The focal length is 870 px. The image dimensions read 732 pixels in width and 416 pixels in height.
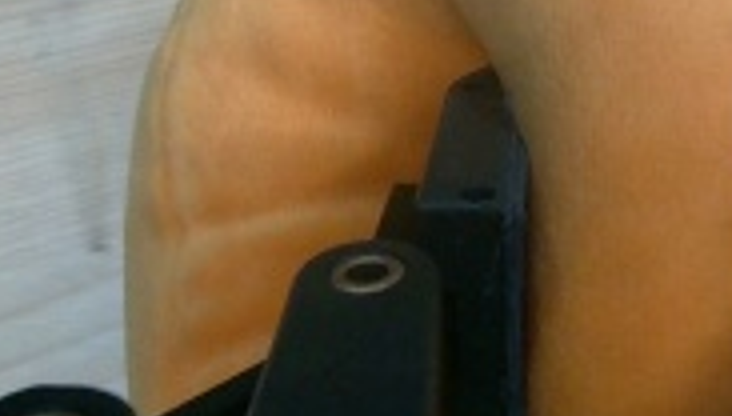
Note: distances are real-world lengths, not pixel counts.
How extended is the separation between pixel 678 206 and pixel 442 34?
0.124 ft

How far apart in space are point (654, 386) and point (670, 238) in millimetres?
14

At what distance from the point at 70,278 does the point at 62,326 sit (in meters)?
0.010

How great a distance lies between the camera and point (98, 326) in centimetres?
20.0

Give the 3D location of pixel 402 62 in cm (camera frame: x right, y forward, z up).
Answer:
(0.5, 10.6, 1.8)

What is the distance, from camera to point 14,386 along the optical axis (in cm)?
19.8

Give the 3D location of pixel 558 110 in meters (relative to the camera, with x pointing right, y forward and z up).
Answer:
(0.019, 0.083, 0.009)

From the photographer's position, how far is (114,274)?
203mm

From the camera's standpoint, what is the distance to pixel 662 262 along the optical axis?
0.079m

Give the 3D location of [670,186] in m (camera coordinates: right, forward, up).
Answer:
(0.029, 0.079, 0.002)

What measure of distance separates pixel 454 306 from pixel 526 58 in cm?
2.6

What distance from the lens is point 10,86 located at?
227 mm

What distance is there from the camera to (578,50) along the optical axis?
8.1 centimetres

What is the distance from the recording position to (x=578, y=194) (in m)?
0.082

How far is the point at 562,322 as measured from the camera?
0.082 m

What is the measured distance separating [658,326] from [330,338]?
0.103ft

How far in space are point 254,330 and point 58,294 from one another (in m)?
0.102

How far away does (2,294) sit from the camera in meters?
0.206
